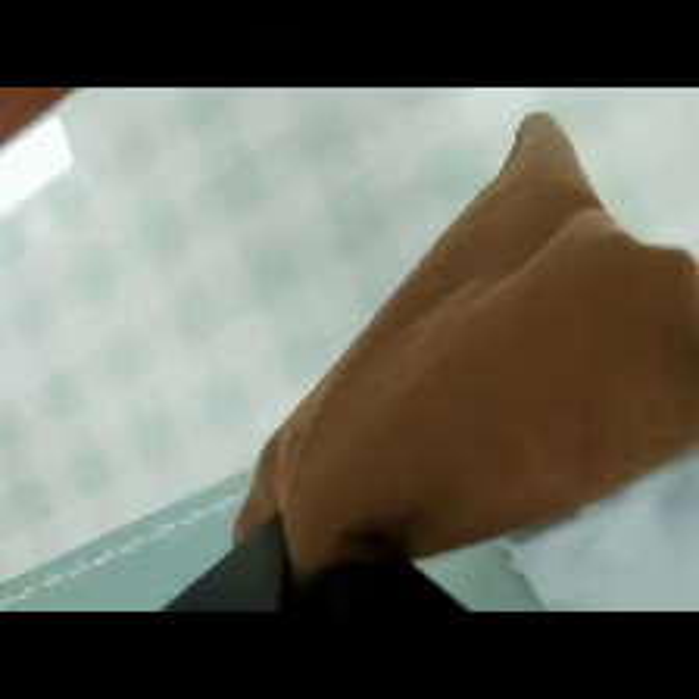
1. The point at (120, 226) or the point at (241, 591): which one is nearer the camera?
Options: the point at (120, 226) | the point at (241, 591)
the point at (241, 591)
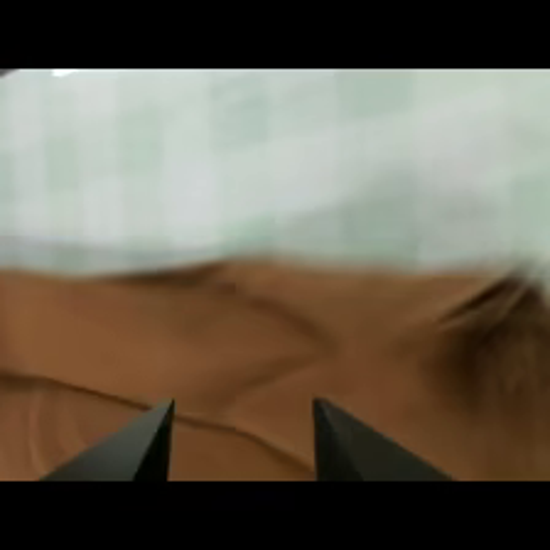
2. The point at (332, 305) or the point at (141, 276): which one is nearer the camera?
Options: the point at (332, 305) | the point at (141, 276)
the point at (332, 305)
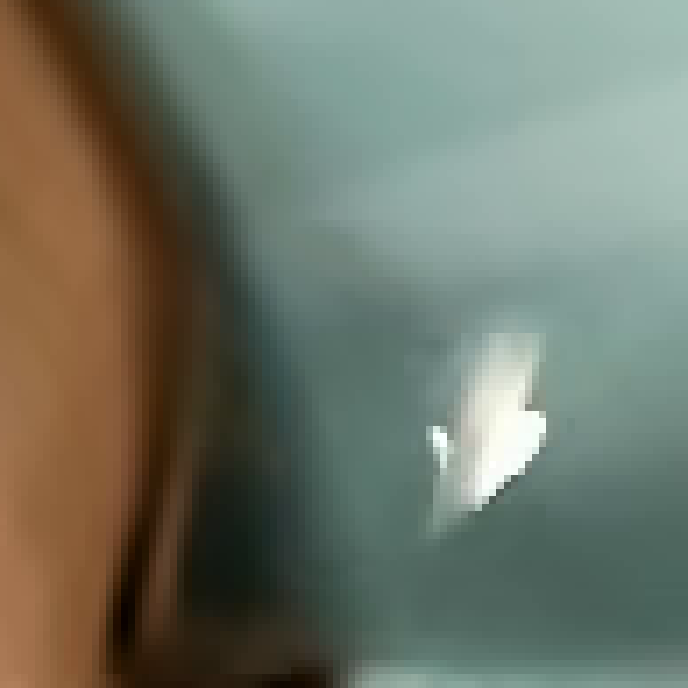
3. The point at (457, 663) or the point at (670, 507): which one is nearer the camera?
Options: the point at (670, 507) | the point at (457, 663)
the point at (670, 507)
